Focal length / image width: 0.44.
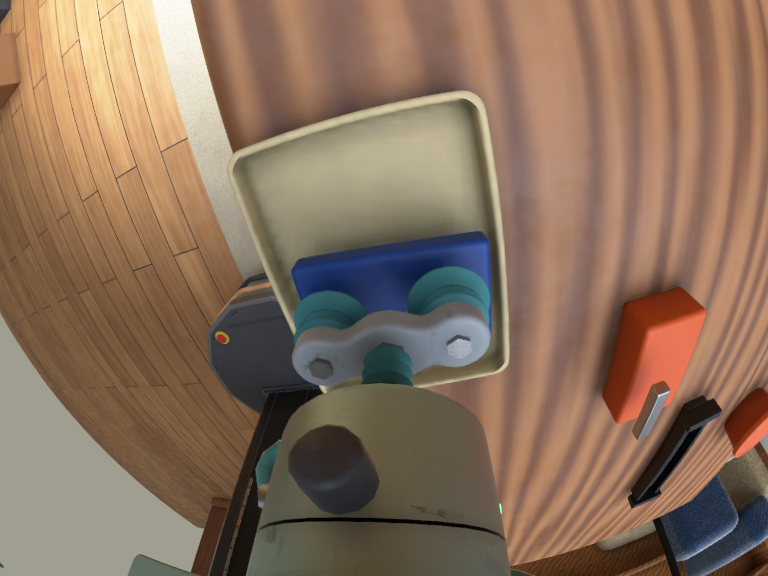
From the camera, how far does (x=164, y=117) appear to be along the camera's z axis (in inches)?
32.98

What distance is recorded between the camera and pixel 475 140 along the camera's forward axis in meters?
0.14

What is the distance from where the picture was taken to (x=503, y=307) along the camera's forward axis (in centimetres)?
17.1

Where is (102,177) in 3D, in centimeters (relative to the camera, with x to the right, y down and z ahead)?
(-108.2, -42.5, 92.7)

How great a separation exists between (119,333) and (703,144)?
1.96 m

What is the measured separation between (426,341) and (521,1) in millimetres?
162

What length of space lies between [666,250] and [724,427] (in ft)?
1.38

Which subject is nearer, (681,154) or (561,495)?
(681,154)

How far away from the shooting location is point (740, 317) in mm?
195

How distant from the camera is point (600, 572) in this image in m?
1.01

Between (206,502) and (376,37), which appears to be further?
(206,502)

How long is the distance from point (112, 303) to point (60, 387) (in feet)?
4.89

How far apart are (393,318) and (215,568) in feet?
2.77

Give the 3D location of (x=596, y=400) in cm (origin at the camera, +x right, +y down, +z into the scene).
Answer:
(18.4, 9.7, 24.0)

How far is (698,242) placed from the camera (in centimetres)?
16.4

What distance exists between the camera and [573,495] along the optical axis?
1.121 ft

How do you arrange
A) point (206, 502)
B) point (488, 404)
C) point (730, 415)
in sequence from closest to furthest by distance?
1. point (488, 404)
2. point (730, 415)
3. point (206, 502)

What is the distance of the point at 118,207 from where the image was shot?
0.99m

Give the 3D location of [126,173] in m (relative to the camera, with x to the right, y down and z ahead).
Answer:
(-0.938, -0.417, 0.926)

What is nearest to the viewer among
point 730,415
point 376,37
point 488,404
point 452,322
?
point 452,322

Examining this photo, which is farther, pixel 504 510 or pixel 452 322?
pixel 504 510

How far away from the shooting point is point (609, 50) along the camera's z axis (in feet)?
0.38

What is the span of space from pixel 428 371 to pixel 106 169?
138.0 centimetres
